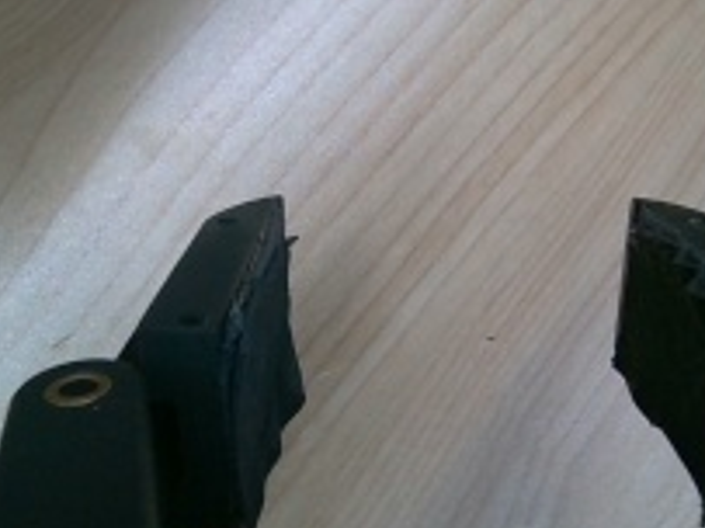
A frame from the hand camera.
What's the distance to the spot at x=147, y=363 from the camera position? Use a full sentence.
Looking through the camera, the spot at x=147, y=363 is about 8 cm away.
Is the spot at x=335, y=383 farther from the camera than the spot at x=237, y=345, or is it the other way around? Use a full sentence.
Between the spot at x=335, y=383 and the spot at x=237, y=345, the more distant from the lens is the spot at x=335, y=383.
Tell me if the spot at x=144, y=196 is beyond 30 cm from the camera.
No.
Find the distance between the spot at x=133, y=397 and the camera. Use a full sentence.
The range from the camera to the spot at x=133, y=397 is 7 cm.
